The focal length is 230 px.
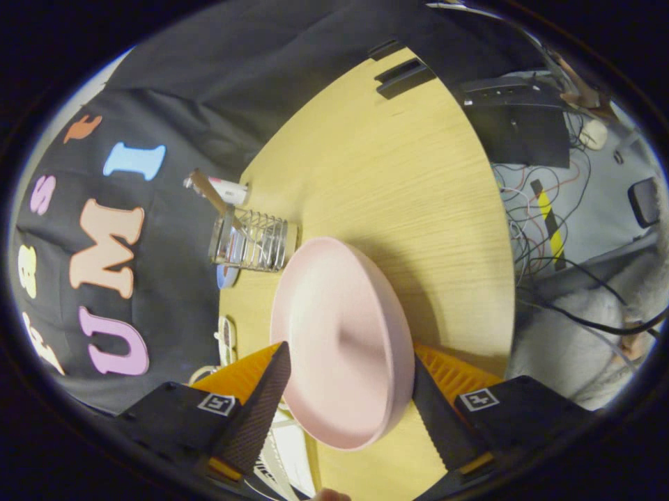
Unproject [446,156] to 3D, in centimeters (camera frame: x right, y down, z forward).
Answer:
(9.5, -9.5, 16.4)

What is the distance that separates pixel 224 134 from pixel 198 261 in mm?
696

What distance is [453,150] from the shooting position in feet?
0.523

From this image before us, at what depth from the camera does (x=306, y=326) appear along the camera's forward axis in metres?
0.241

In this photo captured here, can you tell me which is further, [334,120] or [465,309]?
[334,120]

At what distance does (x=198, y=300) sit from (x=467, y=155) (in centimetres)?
94.6

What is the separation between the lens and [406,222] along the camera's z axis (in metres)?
0.187

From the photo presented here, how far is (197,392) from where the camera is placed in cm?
6.3

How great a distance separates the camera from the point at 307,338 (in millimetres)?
234

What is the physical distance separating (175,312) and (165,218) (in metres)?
0.425

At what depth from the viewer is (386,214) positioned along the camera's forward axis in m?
0.206

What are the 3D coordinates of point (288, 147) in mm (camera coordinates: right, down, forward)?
(-104, -265, 455)

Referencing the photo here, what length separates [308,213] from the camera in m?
0.316

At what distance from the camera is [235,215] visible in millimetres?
244

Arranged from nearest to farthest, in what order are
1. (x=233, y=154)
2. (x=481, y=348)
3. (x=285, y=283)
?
1. (x=481, y=348)
2. (x=285, y=283)
3. (x=233, y=154)

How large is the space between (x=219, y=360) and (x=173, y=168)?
94.9 centimetres

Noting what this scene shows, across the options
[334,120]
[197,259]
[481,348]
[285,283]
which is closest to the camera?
[481,348]

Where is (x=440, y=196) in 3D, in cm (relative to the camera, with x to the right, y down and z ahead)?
(8.4, -5.1, 16.5)

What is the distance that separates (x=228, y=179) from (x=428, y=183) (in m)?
0.971

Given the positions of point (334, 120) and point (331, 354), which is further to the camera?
point (334, 120)

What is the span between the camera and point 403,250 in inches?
7.24

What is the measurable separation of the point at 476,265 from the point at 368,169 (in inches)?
6.55

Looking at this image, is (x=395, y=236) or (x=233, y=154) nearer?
(x=395, y=236)
